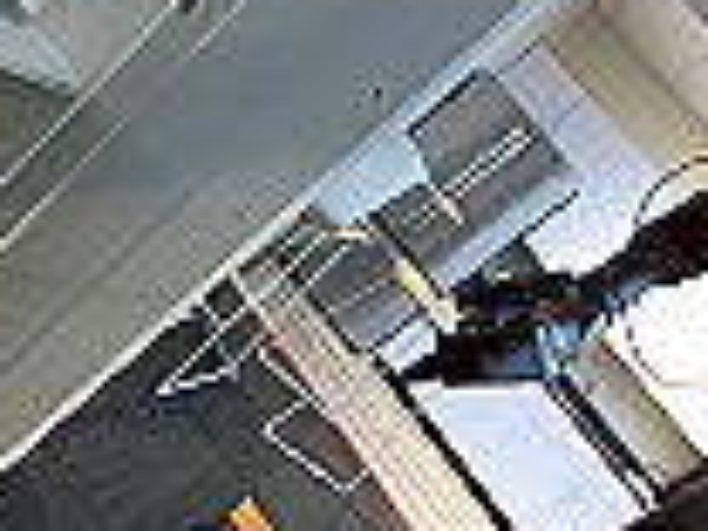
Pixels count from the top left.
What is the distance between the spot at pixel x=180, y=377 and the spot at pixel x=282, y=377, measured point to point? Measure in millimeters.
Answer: 762
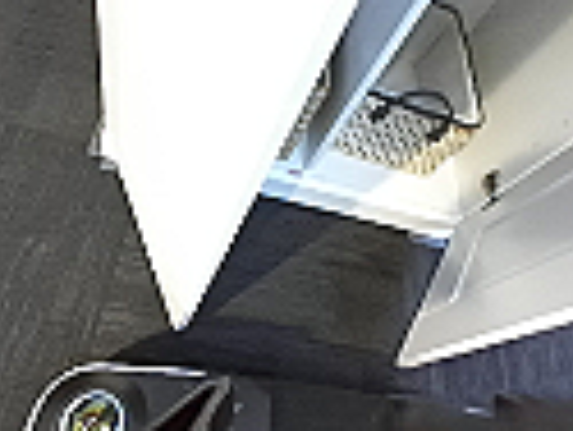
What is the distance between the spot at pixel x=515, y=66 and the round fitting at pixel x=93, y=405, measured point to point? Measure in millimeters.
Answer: 1015
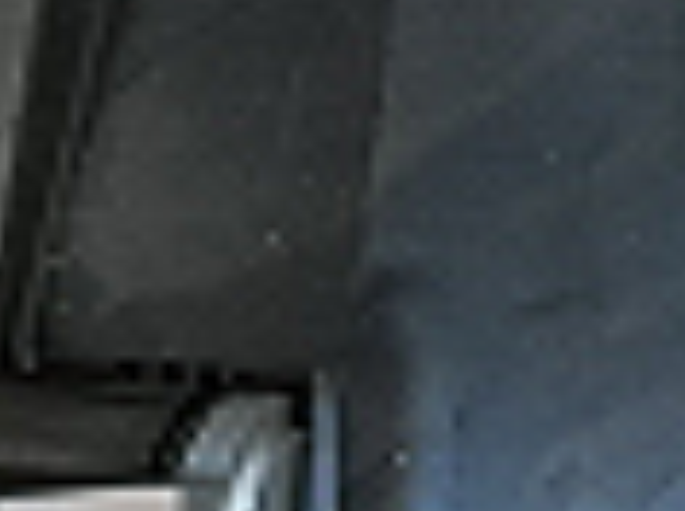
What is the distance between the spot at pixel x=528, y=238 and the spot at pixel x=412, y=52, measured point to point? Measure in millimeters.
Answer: 106
